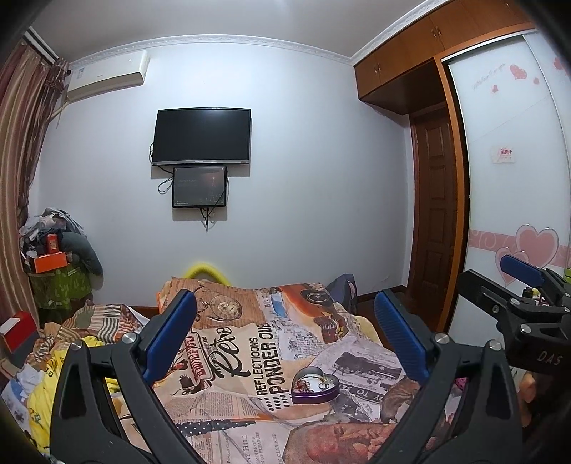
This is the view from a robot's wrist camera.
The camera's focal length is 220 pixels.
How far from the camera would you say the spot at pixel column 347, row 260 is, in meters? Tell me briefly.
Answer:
About 1.93 m.
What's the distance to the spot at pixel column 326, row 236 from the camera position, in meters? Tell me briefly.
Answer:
Roughly 1.83 m.
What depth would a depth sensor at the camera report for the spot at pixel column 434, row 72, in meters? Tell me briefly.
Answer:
Close to 1.02 m.
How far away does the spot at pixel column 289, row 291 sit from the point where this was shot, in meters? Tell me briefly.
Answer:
Approximately 1.02 m.
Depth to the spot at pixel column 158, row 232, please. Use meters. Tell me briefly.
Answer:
Maybe 1.42 m.
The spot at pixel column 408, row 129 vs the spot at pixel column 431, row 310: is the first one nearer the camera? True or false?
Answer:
false
